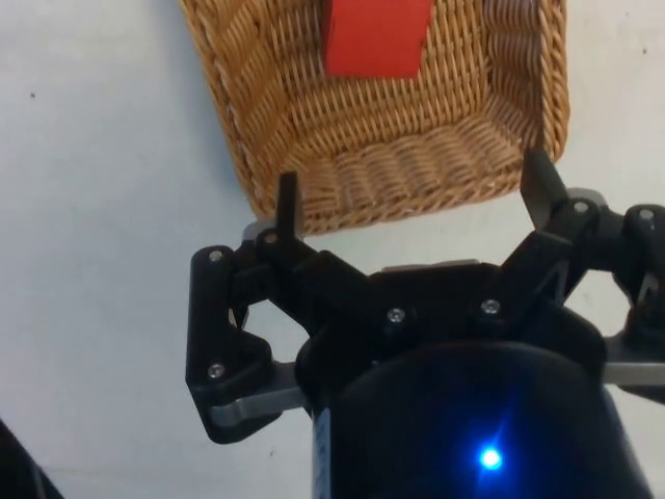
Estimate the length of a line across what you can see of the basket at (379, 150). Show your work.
True size ≈ 19.5 cm
Edge pixels: (220, 116), (568, 116)
Size in the image = 568 - 220 = 348 px
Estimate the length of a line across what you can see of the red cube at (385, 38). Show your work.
True size ≈ 5.1 cm
Edge pixels: (324, 38), (425, 38)
Size in the image = 425 - 324 = 101 px
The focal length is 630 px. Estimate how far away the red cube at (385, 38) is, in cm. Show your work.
Distance from the camera = focal length × true size / size in the image = 630 × 5.1 / 101 = 31.8 cm
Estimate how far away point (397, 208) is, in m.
0.39
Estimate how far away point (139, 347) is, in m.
0.54
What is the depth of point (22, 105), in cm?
40.2
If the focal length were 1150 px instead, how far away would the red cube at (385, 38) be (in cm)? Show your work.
Distance from the camera = focal length × true size / size in the image = 1150 × 5.1 / 101 = 58.1 cm
